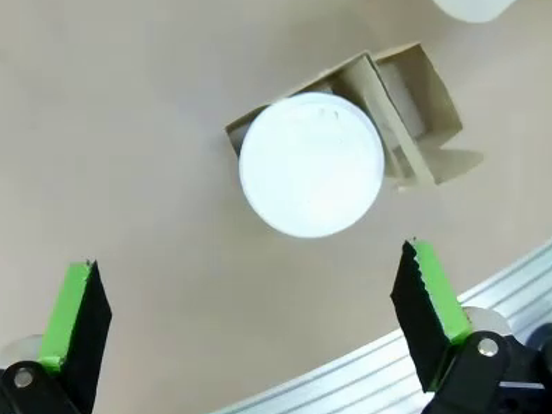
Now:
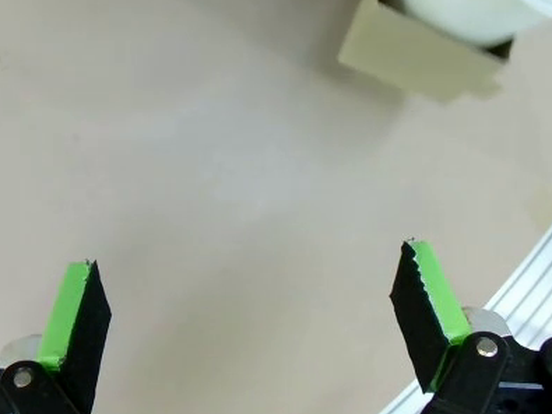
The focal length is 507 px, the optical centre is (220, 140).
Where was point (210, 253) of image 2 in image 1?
[56, 237]
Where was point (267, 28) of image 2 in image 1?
[169, 89]
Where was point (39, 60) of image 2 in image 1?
out of view
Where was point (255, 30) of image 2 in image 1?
[158, 86]
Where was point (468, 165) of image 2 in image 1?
[293, 268]
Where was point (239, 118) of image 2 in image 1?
[117, 149]
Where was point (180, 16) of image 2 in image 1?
[108, 53]
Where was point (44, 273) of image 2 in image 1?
out of view
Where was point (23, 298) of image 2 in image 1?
out of view
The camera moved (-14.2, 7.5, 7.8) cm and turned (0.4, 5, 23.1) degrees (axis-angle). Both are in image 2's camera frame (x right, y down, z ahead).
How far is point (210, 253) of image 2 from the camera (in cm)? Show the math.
In image 1: (56, 237)
Lens distortion: too large to triangulate
Estimated depth ≈ 38.1 cm
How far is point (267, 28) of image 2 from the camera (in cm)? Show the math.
In image 1: (169, 89)
Lens distortion: small
Without the rotation = (169, 89) rotated by (-0.4, -5, -23.1) degrees = (109, 125)
Shift in x = 109 - 267 = -158 px
Pixels from centre = 109 - 220 = -111 px
Depth = (focal length × move right - pixels from centre × move ahead) / shift = (507 × (-14.2) - (-111) × 7.8) / (-158) = (-7199.4 - (-865.8)) / (-158) = -6333.6 / (-158) = 40.1 cm
